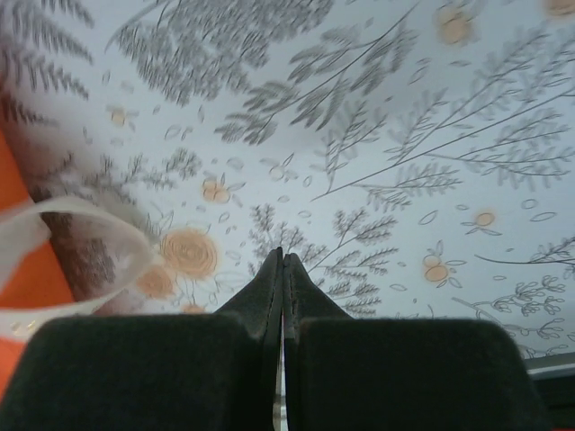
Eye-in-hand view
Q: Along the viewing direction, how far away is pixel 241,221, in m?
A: 0.22 metres
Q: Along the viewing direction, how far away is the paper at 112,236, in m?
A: 0.24 metres
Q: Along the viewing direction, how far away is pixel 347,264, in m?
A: 0.22 metres
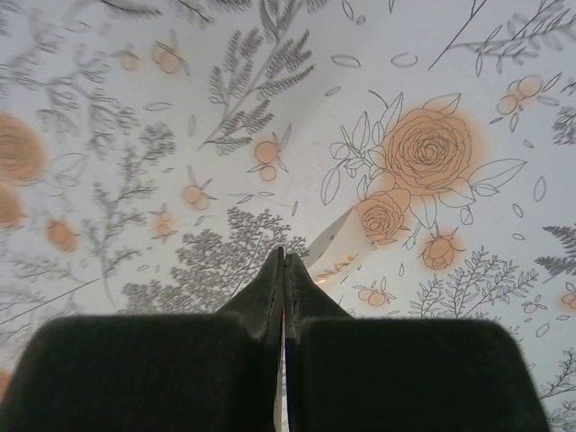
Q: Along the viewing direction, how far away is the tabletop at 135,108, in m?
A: 0.17 metres
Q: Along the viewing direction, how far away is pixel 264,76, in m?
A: 0.16 metres
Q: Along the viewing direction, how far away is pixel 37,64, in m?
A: 0.17 metres
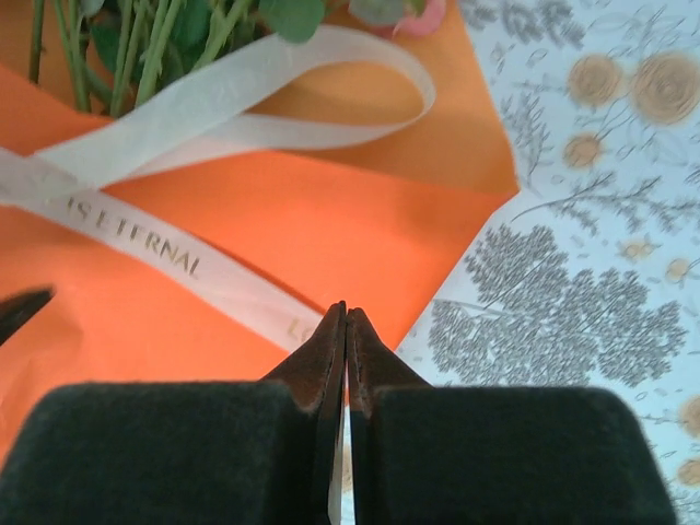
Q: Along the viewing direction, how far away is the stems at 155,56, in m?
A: 0.20 metres
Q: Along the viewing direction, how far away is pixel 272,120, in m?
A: 0.22 metres
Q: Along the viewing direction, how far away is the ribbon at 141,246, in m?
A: 0.22 metres
